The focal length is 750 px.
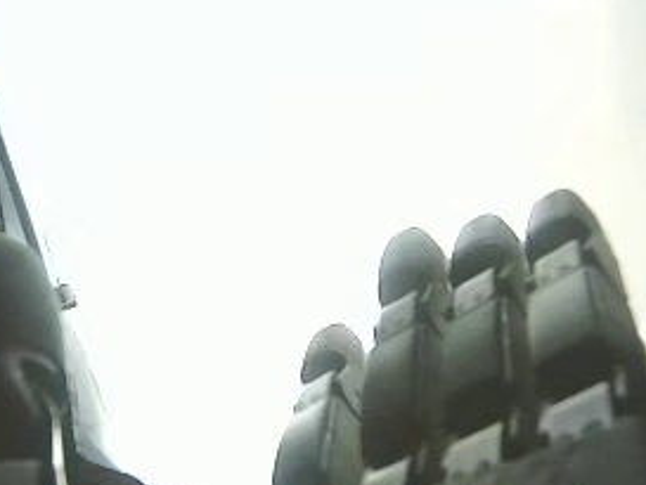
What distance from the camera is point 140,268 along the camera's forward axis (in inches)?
24.86

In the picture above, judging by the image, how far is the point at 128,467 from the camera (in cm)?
84.4

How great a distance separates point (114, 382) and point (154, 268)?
7.66 inches

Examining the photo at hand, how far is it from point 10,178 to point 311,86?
333 millimetres

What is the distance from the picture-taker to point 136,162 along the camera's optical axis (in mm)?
568

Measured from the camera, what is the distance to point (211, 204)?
21.67 inches

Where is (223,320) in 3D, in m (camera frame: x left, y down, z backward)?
(0.082, 0.065, -0.614)

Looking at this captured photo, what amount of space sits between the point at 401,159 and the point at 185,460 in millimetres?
465

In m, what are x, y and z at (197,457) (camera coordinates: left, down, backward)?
(0.129, 0.221, -0.754)

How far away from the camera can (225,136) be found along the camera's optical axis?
0.506m

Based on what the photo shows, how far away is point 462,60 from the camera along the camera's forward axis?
0.389m

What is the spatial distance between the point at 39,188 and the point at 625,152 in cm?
47.9

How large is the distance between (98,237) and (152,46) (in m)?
0.203

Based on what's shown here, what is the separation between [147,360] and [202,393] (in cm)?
6.4

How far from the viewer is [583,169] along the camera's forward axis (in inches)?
15.19

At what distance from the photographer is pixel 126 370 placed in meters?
0.731

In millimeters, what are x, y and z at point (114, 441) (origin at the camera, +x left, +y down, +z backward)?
(235, 224, -828)

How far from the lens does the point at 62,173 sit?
0.616m
